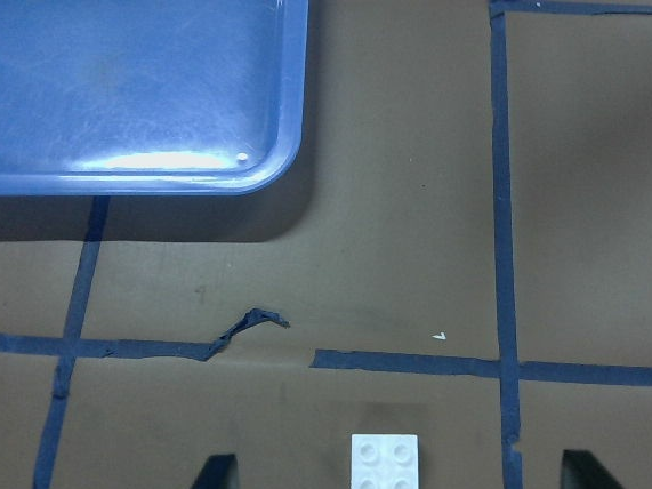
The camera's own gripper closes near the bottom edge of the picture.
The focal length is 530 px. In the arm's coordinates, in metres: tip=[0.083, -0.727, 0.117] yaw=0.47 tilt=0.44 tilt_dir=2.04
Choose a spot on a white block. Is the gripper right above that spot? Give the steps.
White block: at (384, 459)
Spot straight below the gripper: (385, 468)
Offset right in the picture: about 0.000 m
Offset up in the picture: about 0.004 m
Picture right, in the arm's axes = (cos(yaw), sin(yaw)) = (cos(0.47), sin(0.47)) = (0.892, 0.453)
Picture up, in the arm's axes = (-sin(yaw), cos(yaw)) = (-0.453, 0.892)
Move = offset right * picture right + offset up * picture up = 0.000 * (0.892, 0.453) + 0.004 * (-0.453, 0.892) = (-0.002, 0.004) m
Goal = tip + move = (0.083, -0.727) + (-0.002, 0.004) = (0.081, -0.723) m
Distance to move = sqrt((-0.002)^2 + 0.004^2) = 0.004 m
Lined up (within 0.02 m)? 0.004 < 0.02, so yes
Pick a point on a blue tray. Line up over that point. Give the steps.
Blue tray: at (120, 96)
Spot straight below the gripper: (385, 468)
Offset right in the picture: about -0.162 m
Offset up in the picture: about 0.225 m
Picture right, in the arm's axes = (cos(yaw), sin(yaw)) = (cos(0.47), sin(0.47)) = (0.892, 0.453)
Picture up, in the arm's axes = (-sin(yaw), cos(yaw)) = (-0.453, 0.892)
Move = offset right * picture right + offset up * picture up = -0.162 * (0.892, 0.453) + 0.225 * (-0.453, 0.892) = (-0.246, 0.127) m
Goal = tip + move = (0.083, -0.727) + (-0.246, 0.127) = (-0.163, -0.600) m
Distance to move = sqrt((-0.246)^2 + 0.127^2) = 0.277 m
Lined up already (within 0.02 m)? 0.277 >= 0.02, so no
